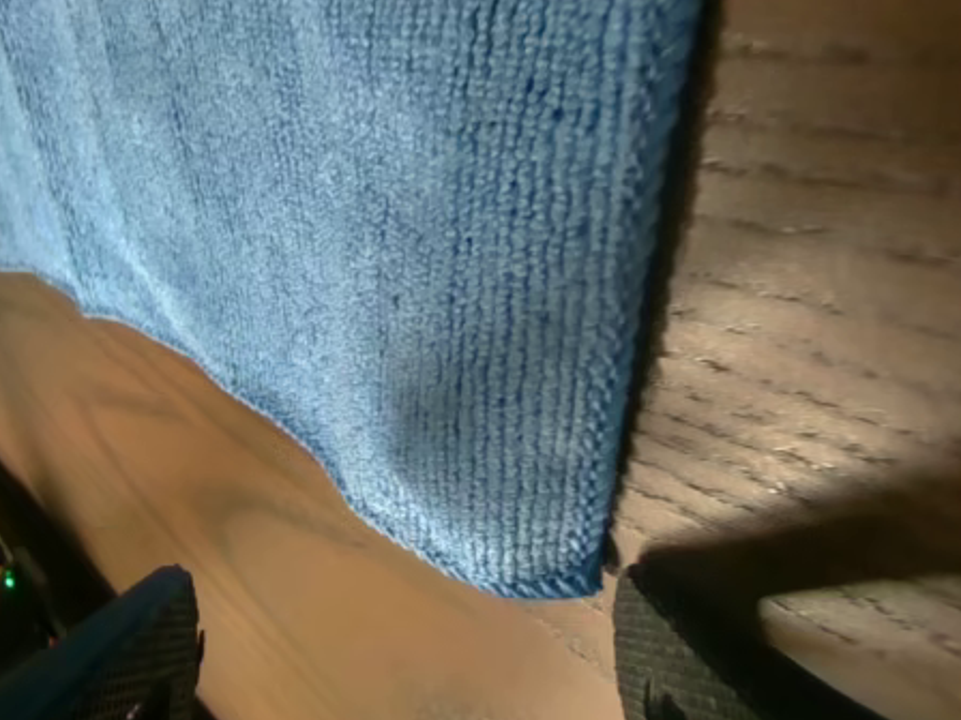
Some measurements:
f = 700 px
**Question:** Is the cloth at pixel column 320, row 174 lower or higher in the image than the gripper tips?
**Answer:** higher

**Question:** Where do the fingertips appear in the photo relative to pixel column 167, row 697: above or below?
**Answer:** above

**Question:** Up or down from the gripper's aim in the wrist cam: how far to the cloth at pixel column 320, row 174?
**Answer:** 54 millimeters up

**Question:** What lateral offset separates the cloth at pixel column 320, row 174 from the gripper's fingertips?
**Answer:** 12 millimeters to the left

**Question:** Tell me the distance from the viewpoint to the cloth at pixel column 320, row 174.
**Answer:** approx. 103 millimeters

